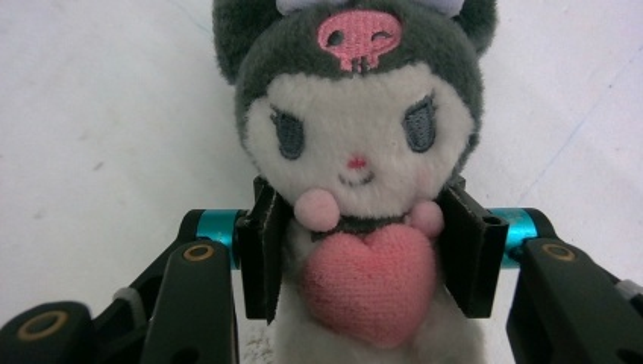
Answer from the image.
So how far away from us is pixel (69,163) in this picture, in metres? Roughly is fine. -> Depth: 0.14 m.
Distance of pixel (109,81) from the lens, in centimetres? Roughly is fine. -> Maybe 15 cm.
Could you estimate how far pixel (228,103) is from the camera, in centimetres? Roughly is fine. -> Around 14 cm.
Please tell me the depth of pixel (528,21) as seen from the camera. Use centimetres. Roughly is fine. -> The depth is 15 cm.
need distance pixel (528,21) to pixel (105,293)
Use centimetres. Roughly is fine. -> Around 22 cm.
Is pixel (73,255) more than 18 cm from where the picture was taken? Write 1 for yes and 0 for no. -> 0
